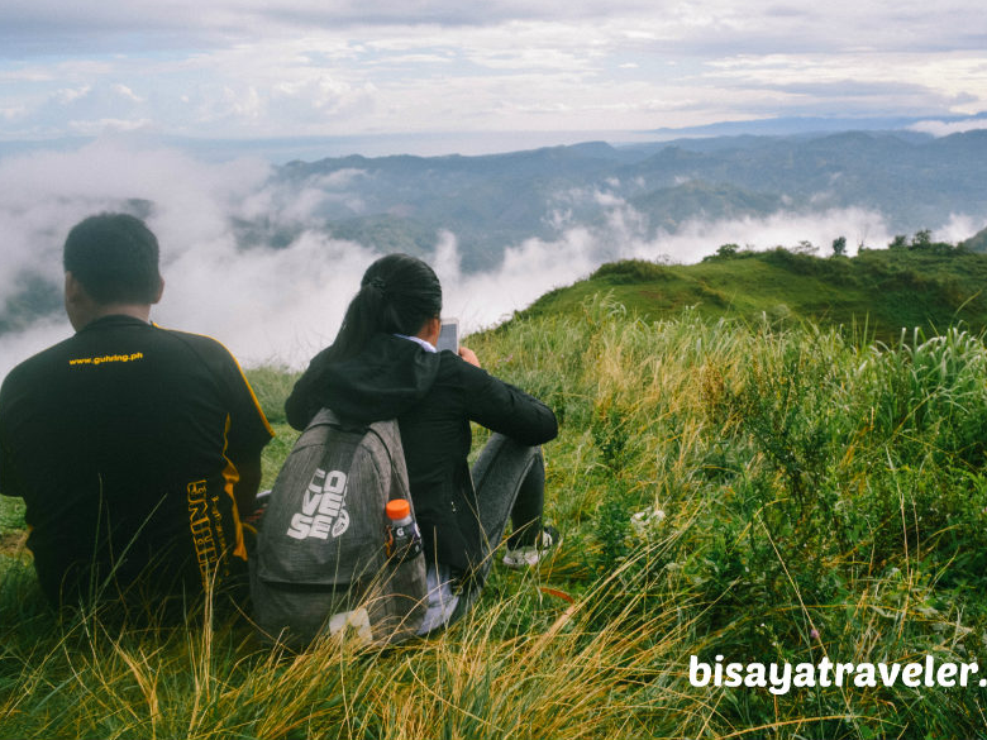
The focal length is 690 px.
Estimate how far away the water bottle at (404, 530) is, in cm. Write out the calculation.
Opposite edges: (402, 498), (405, 561)
Physical size ≈ 21.3 cm
Apparent size = sqrt((405 - 402)^2 + (561 - 498)^2) = 63 px
Depth = focal length * physical size / apparent size = 690 * 21.3 / 63 = 233.3 cm
